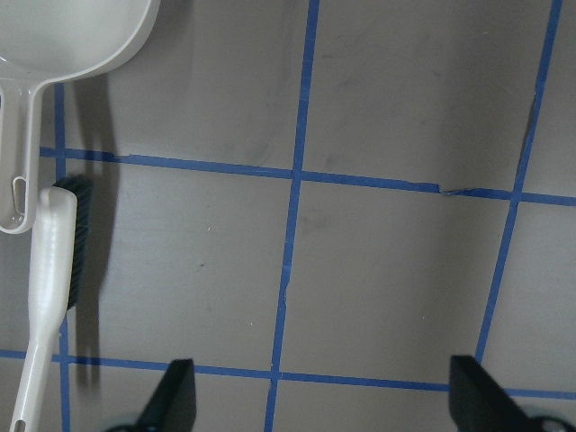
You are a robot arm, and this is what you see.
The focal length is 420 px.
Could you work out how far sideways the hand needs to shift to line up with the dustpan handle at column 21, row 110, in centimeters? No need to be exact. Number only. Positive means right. -24
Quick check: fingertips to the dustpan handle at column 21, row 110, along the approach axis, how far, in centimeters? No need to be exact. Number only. 20
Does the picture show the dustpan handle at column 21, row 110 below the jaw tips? no
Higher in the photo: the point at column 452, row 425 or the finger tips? the finger tips
